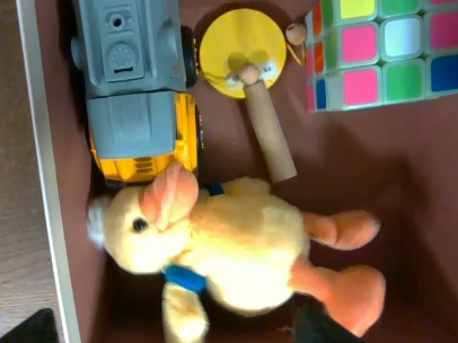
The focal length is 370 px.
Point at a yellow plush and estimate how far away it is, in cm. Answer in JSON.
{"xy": [236, 235], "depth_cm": 18.9}
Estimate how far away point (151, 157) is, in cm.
18.6
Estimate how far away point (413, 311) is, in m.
0.214
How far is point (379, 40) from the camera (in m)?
0.164
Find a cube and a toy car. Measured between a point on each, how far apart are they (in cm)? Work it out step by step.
Cube: at (401, 28), depth: about 16.3 cm
Toy car: at (132, 44), depth: about 16.0 cm
Offset in the image plane: about 12.1 cm
Depth offset = 16.3 - 16.0 = 0.3 cm
Total distance = sqrt(offset in the image plane^2 + depth offset^2) = sqrt(12.1^2 + 0.3^2) = 12.1 cm
